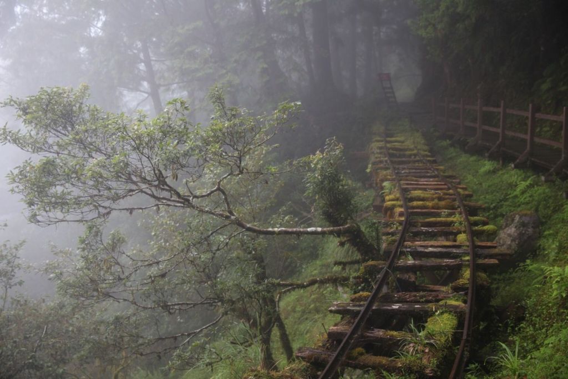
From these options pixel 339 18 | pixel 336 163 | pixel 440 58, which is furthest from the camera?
pixel 339 18

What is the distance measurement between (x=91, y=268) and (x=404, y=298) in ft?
21.9

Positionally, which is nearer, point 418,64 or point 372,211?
point 372,211

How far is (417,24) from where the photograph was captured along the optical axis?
17.5 metres

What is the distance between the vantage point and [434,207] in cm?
818

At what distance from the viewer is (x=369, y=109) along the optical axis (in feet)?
70.5

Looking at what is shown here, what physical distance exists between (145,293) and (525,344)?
6.92 metres

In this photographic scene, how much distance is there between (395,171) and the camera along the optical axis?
11.0m

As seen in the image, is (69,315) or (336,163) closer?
(336,163)

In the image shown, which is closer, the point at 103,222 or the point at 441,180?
the point at 103,222

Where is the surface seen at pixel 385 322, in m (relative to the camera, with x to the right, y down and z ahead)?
(1.32, 1.74, 5.17)

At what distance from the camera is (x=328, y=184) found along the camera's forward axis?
25.3 ft

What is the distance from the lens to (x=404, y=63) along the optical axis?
1421 inches

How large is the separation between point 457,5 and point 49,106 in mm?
11695

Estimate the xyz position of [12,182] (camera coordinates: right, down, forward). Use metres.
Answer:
(-4.93, -0.13, 7.17)

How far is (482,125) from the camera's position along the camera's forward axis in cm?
1163

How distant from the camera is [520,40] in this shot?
1347 cm

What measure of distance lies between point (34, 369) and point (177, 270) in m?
3.69

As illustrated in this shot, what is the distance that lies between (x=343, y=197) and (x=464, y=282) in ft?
9.95

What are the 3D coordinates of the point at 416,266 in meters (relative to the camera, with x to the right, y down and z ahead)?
(1.96, 1.13, 5.83)

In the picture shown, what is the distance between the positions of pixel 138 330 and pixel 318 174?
575 cm

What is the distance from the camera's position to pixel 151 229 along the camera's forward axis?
11555mm

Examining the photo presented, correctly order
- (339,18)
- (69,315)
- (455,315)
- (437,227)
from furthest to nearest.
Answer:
(339,18), (69,315), (437,227), (455,315)
